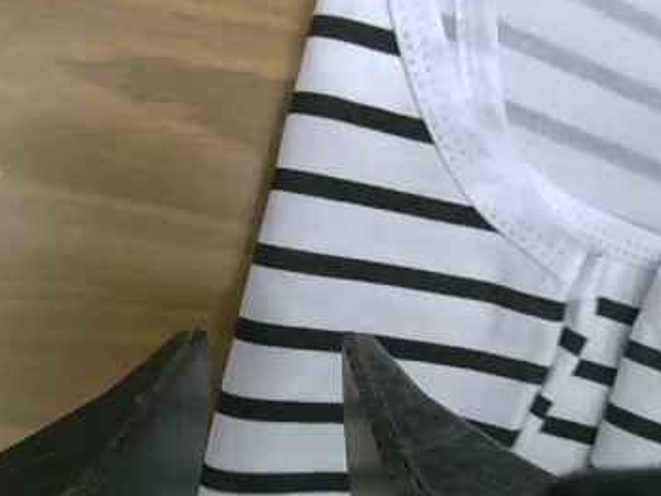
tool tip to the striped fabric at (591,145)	11.1 cm
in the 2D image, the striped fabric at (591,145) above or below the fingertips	Above
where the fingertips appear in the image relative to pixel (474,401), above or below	Above
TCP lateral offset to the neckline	Right 7.5 cm
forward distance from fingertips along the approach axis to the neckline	5.4 cm
